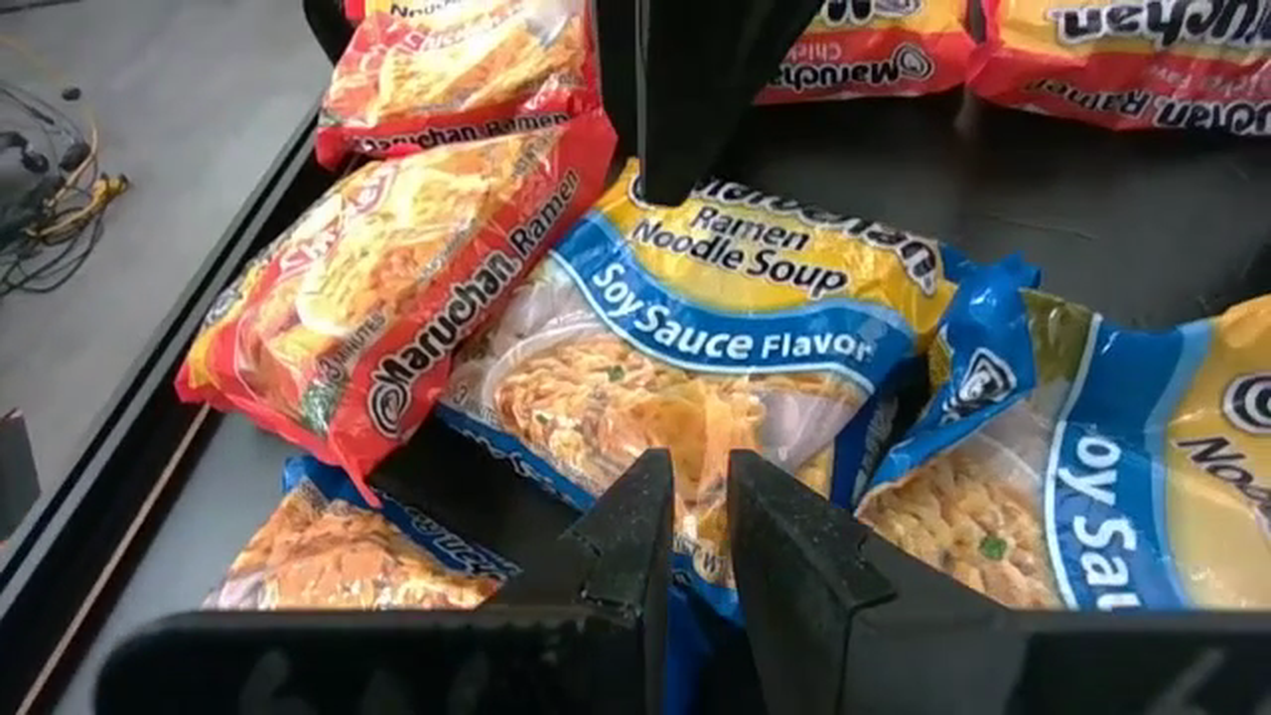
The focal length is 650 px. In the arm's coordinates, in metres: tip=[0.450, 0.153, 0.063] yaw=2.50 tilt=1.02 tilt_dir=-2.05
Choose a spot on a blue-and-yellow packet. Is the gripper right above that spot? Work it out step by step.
Blue-and-yellow packet: pixel (698, 378)
Going straight down, the gripper lands at: (719, 520)
Offset right in the picture ≈ -0.003 m
Offset up in the picture ≈ 0.036 m
Picture right, in the arm's axes = (cos(yaw), sin(yaw)) = (cos(2.50), sin(2.50)) = (-0.801, 0.598)
Picture up, in the arm's axes = (-sin(yaw), cos(yaw)) = (-0.598, -0.801)
Move = offset right * picture right + offset up * picture up = -0.003 * (-0.801, 0.598) + 0.036 * (-0.598, -0.801) = (-0.019, -0.031) m
Goal = tip + move = (0.450, 0.153) + (-0.019, -0.031) = (0.431, 0.122) m
Length of the move = sqrt((-0.019)^2 + (-0.031)^2) = 0.036 m
Lined up (within 0.02 m)? 0.036 >= 0.02, so no
